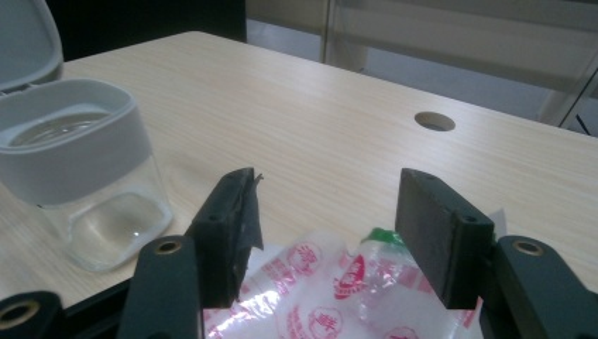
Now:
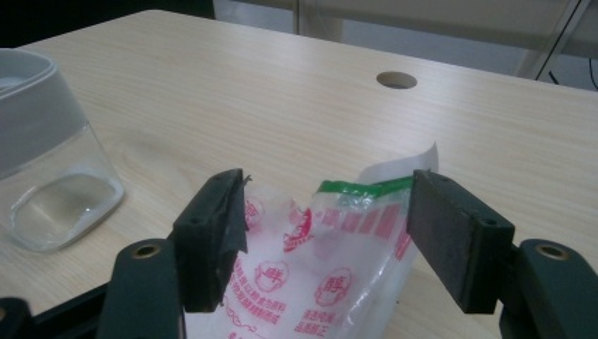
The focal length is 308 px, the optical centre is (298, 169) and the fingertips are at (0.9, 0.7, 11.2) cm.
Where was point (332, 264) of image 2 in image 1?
[391, 321]
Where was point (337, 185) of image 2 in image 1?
[391, 235]
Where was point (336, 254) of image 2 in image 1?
[395, 310]
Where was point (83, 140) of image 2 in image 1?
[146, 168]
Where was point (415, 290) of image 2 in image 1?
out of view
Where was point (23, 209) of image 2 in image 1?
[79, 225]
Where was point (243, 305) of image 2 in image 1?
out of view
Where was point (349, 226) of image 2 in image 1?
[406, 281]
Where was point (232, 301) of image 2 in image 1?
out of view
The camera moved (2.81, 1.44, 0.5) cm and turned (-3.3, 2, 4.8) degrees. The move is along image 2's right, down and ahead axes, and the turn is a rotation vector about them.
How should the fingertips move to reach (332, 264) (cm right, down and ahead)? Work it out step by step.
Match in image 1: (391, 321)
Lens distortion: small
Corrected for the turn = (391, 321) rotated by (3.3, -2, -4.8) degrees = (388, 291)
Shift in x = 388 - 332 = 56 px
Pixels from centre = 388 - 298 = 90 px
Depth = (focal length * move right - pixels from centre * move ahead) / shift = (308 * 2.81 - 90 * 0.5) / 56 = (865.48 - 45) / 56 = 820.48 / 56 = 14.7 cm
Right of the camera = (x - centre x) * depth / focal length = (332 - 298) * 14.7 / 308 = 1.6 cm
Down from the camera = (y - centre y) * depth / focal length = (264 - 169) * 14.7 / 308 = 4.5 cm
Offset = (right, down, depth) - fingertips = (1.6, 4.5, 14.7) - (0.9, 0.7, 11.2) = (0.7, 3.8, 3.5) cm
Between the fingers? no
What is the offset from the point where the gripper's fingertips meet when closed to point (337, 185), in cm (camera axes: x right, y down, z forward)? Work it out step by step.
Match in image 1: (391, 235)
Lens distortion: small
Corrected for the turn = (391, 235) rotated by (3.3, -2, -4.8) degrees = (383, 209)
Shift in x = 383 - 337 = 46 px
Pixels from centre = 383 - 298 = 85 px
Depth = (focal length * move right - pixels from centre * move ahead) / shift = (308 * 2.81 - 85 * 0.5) / 46 = (865.48 - 42.5) / 46 = 822.98 / 46 = 17.9 cm
Right of the camera = (x - centre x) * depth / focal length = (337 - 298) * 17.9 / 308 = 2.3 cm
Down from the camera = (y - centre y) * depth / focal length = (185 - 169) * 17.9 / 308 = 0.9 cm
Offset = (right, down, depth) - fingertips = (2.3, 0.9, 17.9) - (0.9, 0.7, 11.2) = (1.4, 0.2, 6.7) cm
Between the fingers? no
